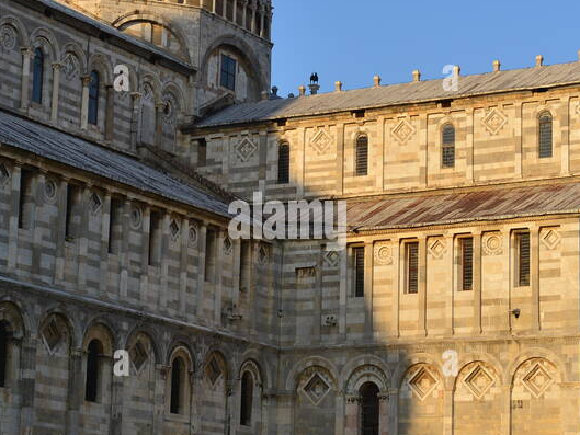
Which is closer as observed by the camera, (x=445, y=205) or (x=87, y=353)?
(x=87, y=353)

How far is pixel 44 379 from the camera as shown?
165 ft

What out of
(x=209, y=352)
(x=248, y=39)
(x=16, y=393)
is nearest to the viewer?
(x=16, y=393)

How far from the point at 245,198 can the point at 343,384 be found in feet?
32.4

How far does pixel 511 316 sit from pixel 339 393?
7.18 metres

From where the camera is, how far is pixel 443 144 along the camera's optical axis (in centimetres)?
6414

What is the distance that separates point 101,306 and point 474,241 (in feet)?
46.3

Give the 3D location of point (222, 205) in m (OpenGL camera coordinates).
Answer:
(-2.54, 0.45, -62.54)

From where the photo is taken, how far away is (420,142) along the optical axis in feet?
212

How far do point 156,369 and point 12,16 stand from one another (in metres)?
14.5

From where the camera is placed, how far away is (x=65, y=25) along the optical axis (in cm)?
6304

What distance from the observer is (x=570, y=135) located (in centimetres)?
6165

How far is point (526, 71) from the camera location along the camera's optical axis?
64420 mm

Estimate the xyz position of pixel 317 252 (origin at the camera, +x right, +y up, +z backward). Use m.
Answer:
(1.02, -1.31, -62.24)

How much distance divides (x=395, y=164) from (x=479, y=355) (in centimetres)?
990

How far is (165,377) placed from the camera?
55661 millimetres

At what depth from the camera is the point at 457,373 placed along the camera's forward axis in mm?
58456

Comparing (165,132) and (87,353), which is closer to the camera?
(87,353)

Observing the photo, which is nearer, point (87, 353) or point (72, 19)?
point (87, 353)

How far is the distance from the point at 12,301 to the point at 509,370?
17.9 metres

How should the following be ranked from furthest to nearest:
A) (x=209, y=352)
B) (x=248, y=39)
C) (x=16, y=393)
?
(x=248, y=39) > (x=209, y=352) > (x=16, y=393)

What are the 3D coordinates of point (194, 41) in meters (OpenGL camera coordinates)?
(-4.04, 7.46, -71.03)

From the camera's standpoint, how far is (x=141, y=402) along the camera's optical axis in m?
54.6
